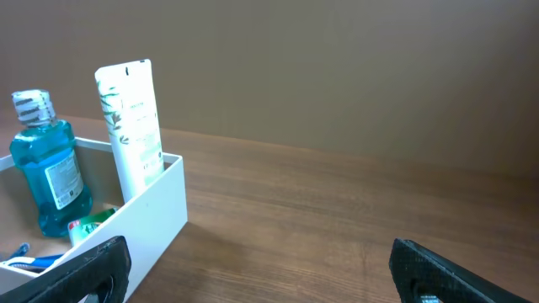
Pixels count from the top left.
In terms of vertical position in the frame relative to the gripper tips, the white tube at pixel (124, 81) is further up.
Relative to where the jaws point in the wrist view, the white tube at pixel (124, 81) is 1.0 inches up.
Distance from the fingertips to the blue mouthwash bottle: 12.3 inches.
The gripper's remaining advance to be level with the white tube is 7.4 inches.
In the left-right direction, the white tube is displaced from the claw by 5.3 inches left.
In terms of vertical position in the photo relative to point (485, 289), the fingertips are further up.
